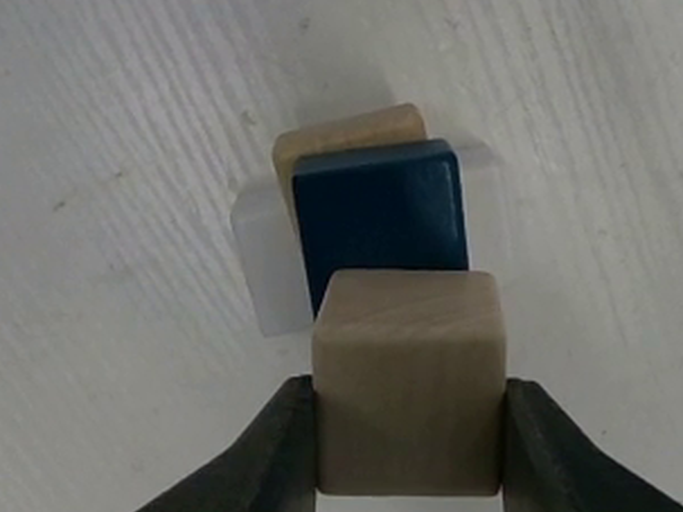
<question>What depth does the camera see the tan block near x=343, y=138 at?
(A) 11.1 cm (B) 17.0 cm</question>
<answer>(B) 17.0 cm</answer>
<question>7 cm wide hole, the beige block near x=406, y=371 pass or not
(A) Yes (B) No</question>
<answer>(A) Yes</answer>
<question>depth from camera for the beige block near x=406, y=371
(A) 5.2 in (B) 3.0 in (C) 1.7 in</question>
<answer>(A) 5.2 in</answer>
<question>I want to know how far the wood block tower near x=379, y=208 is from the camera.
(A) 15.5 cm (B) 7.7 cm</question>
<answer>(A) 15.5 cm</answer>
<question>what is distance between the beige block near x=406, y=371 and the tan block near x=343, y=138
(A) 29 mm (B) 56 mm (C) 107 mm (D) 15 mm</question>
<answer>(B) 56 mm</answer>
